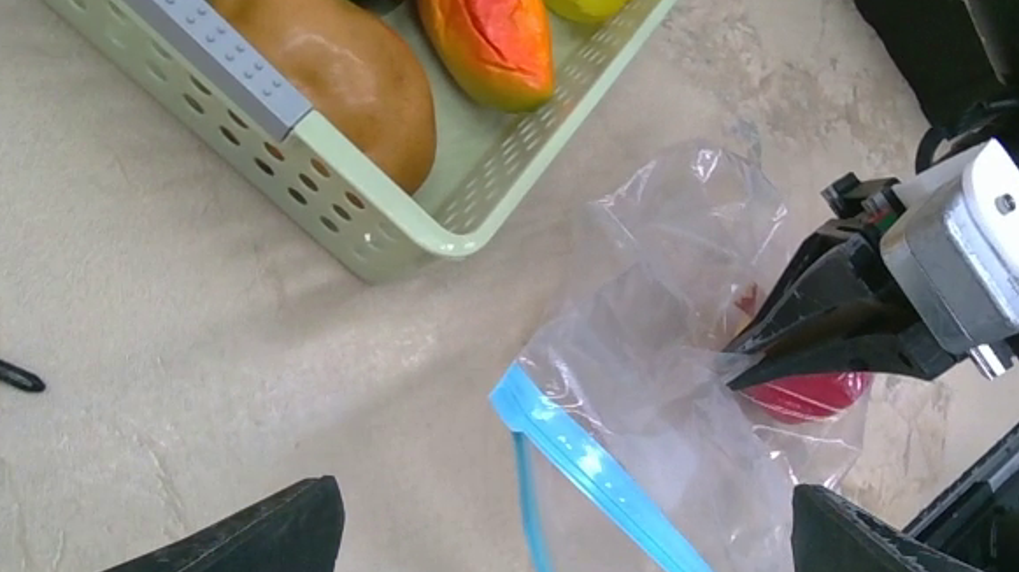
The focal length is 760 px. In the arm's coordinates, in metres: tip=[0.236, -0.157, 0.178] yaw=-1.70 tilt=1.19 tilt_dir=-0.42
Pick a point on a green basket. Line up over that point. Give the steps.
Green basket: at (134, 2)
Spot straight below the gripper: (311, 529)
Gap right in the image ≈ -0.084 m
Gap up in the image ≈ 0.135 m
Image right, in the arm's axes = (cos(yaw), sin(yaw)) = (cos(-1.70), sin(-1.70)) = (-0.129, -0.992)
Image up, in the arm's axes = (-sin(yaw), cos(yaw)) = (0.992, -0.129)
Move = gap right × image right + gap up × image up = -0.084 × (-0.129, -0.992) + 0.135 × (0.992, -0.129) = (0.145, 0.066) m
New position = tip + move = (0.236, -0.157) + (0.145, 0.066) = (0.381, -0.091) m
Length of the move = √(0.145² + 0.066²) = 0.159 m
Lined up before the move (within 0.02 m)? 0.159 ≥ 0.02, so no
